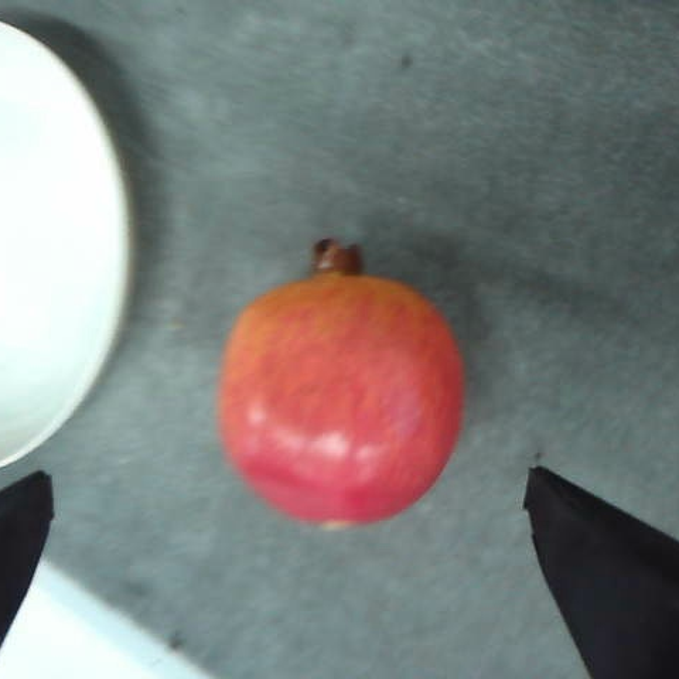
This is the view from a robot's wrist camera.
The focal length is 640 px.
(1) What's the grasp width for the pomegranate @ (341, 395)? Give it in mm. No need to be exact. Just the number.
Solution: 74
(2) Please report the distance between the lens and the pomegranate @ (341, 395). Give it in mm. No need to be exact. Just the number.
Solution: 170
